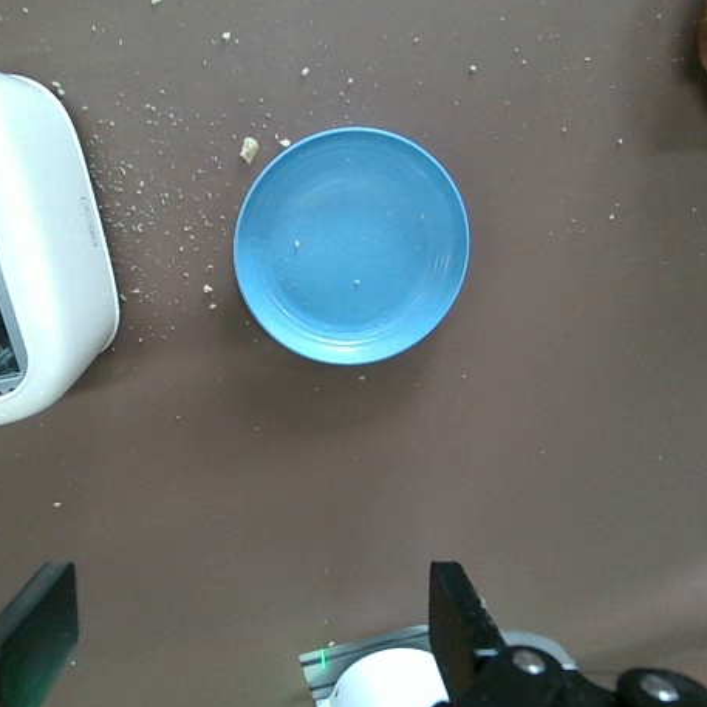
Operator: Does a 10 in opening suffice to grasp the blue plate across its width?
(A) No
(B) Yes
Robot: (B) Yes
